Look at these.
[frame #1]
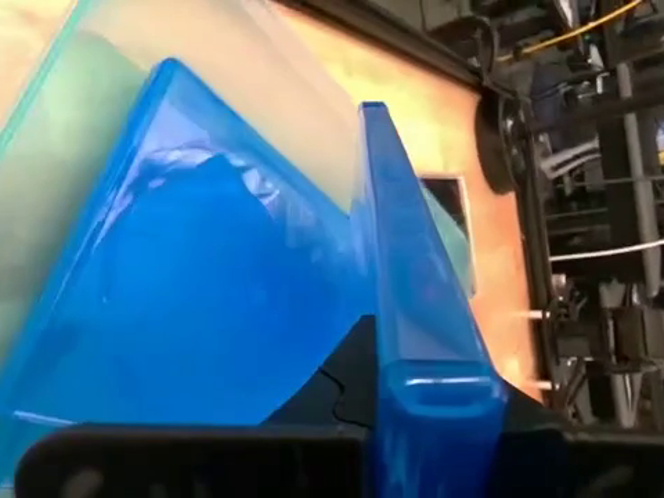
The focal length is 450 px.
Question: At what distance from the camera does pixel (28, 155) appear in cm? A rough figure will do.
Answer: 16 centimetres

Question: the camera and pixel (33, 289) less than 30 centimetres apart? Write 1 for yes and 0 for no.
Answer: 1

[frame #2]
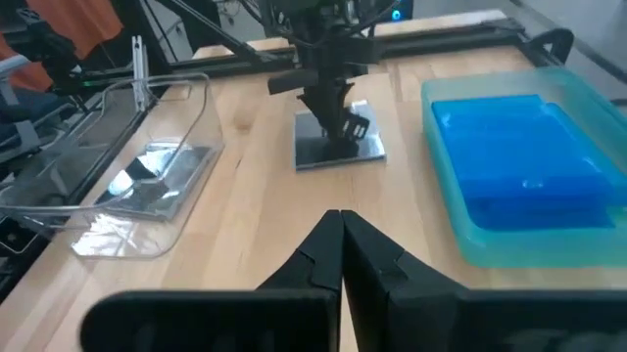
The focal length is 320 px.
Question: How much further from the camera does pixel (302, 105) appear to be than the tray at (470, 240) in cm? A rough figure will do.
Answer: 29 centimetres

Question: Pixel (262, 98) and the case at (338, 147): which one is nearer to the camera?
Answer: the case at (338, 147)

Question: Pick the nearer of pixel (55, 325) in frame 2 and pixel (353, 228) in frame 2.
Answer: pixel (353, 228) in frame 2

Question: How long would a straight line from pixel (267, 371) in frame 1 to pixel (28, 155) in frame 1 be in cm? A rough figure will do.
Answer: 14 centimetres

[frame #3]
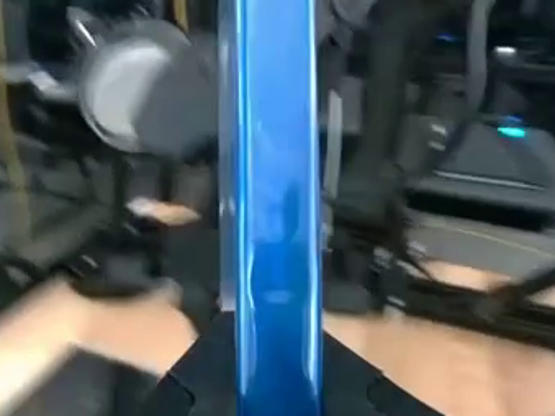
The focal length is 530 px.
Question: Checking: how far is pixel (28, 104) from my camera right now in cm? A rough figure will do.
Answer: 227 centimetres

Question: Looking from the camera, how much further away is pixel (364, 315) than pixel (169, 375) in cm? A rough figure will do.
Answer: 62 centimetres

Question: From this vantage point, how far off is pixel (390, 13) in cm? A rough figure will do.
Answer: 55 centimetres

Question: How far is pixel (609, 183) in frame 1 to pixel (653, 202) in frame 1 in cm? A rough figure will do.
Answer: 9 centimetres

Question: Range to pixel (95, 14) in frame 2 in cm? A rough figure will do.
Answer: 282 centimetres

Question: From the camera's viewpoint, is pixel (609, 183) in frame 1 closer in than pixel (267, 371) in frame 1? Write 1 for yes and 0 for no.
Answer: 0

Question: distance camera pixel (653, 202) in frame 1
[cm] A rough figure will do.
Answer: 90 centimetres

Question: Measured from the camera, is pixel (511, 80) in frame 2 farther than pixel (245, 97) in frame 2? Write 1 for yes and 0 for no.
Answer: 0

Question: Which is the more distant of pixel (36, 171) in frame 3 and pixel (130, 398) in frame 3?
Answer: pixel (36, 171) in frame 3

